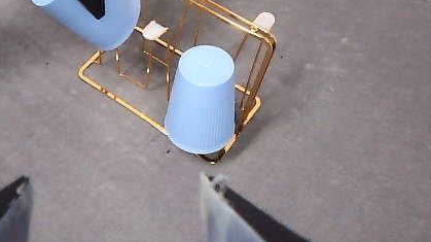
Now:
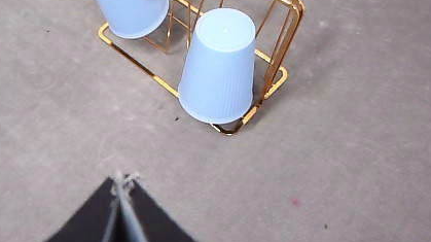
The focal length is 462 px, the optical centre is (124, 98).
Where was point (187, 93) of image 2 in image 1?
[174, 126]
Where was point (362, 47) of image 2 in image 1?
[346, 89]
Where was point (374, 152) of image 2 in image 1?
[357, 190]
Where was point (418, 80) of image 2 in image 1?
[398, 122]
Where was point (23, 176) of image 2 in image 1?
hidden
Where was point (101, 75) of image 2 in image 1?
[96, 107]
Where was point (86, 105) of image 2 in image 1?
[82, 135]
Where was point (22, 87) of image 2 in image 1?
[20, 115]
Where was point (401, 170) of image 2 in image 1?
[382, 208]
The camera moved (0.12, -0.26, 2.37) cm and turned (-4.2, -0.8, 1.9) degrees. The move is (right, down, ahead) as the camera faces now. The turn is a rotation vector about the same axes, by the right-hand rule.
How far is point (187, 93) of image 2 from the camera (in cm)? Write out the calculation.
Match in image 1: (174, 126)
Lens distortion: small
Corrected for the turn = (174, 126) rotated by (4.2, 0.8, -1.9) degrees = (181, 90)
Shift in x = 181 − 187 = -6 px, too small to triangulate
Estimated depth ≈ 49.0 cm
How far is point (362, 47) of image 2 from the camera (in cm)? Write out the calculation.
Match in image 1: (346, 89)
Lens distortion: small
Corrected for the turn = (346, 89) rotated by (4.2, 0.8, -1.9) degrees = (354, 47)
Shift in x = 354 − 362 = -8 px, too small to triangulate
Estimated depth ≈ 60.5 cm
